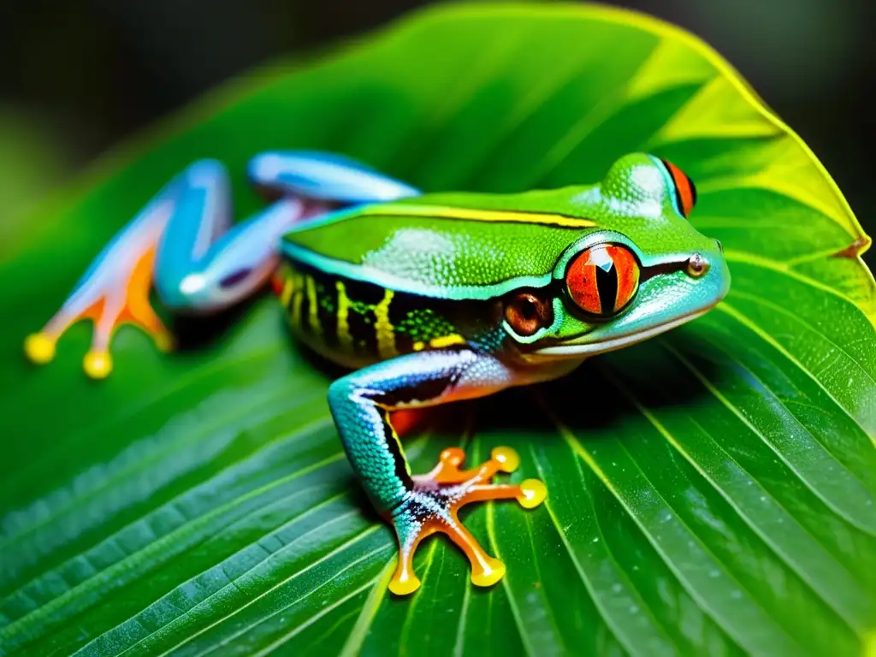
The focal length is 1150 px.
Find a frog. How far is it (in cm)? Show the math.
Location: (413, 298)
Endpoints: (72, 292), (713, 303)
Apparent span = √((713 - 72)² + (303 - 292)²) = 641 px
Real span ≈ 6.8 cm
Distance = focal length × real span / apparent span = 1150 × 6.8 / 641 = 12.2 cm
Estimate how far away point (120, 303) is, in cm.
15.4
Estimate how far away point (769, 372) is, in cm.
11.4
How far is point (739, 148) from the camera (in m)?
0.122
